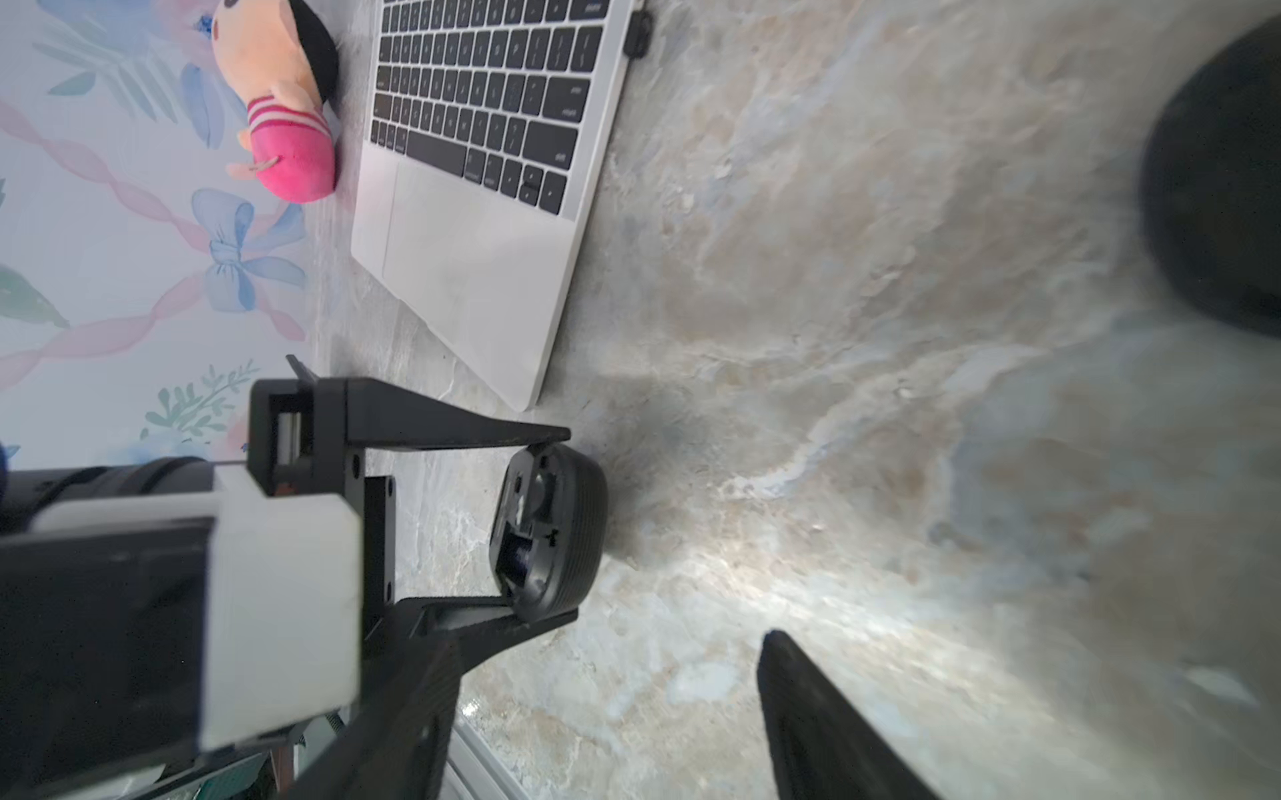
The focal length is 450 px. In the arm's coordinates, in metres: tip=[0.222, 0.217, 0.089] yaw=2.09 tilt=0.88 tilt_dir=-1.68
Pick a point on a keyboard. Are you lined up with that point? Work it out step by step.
Keyboard: pixel (482, 85)
Where the gripper would land if lowered vertically: (781, 561)
Error right in the picture ≈ -0.168 m
Error up in the picture ≈ 0.220 m
Picture right, in the arm's axes = (cos(yaw), sin(yaw)) = (cos(2.09), sin(2.09)) = (-0.496, 0.868)
Picture up, in the arm's axes = (-sin(yaw), cos(yaw)) = (-0.868, -0.496)
Move = error right * picture right + error up * picture up = -0.168 * (-0.496, 0.868) + 0.220 * (-0.868, -0.496) = (-0.108, -0.255) m
New position = tip + move = (0.222, 0.217) + (-0.108, -0.255) = (0.114, -0.038) m
Distance to move = sqrt((-0.108)^2 + (-0.255)^2) = 0.277 m
Lined up (within 0.02 m)? 0.277 >= 0.02, so no
